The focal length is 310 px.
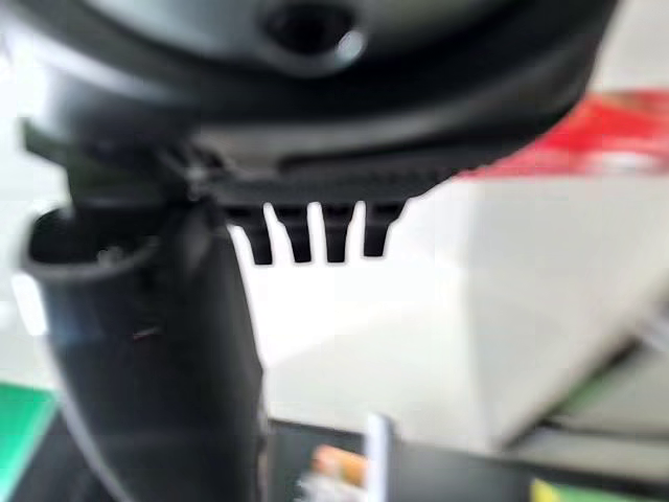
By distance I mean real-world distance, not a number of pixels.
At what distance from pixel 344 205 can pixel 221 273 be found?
0.248 ft

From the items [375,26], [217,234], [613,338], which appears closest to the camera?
[375,26]

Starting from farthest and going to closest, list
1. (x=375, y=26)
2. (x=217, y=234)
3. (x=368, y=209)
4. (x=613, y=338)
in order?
(x=613, y=338) → (x=368, y=209) → (x=217, y=234) → (x=375, y=26)

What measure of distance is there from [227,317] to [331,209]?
0.078 metres

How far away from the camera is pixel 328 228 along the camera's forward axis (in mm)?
149

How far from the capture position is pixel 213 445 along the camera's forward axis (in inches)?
2.59

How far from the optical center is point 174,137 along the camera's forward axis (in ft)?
0.156

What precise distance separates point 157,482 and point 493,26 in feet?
0.324

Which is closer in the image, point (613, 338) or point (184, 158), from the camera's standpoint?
point (184, 158)

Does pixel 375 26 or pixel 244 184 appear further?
pixel 244 184

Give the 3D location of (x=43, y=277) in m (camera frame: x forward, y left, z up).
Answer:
(0.045, 0.042, -0.002)

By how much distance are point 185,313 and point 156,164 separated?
25 millimetres

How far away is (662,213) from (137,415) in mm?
356

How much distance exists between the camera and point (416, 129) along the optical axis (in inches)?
2.01

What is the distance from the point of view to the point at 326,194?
74 millimetres

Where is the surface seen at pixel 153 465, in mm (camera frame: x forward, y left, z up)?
(62, 35, -40)

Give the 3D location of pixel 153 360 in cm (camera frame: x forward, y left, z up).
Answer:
(5.4, 3.1, -1.7)

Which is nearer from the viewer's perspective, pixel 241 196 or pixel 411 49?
pixel 411 49

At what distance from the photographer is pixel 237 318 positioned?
6.9 centimetres

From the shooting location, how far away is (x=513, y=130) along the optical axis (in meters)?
0.057

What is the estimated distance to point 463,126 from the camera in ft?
0.172

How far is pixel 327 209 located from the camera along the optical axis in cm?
13.3
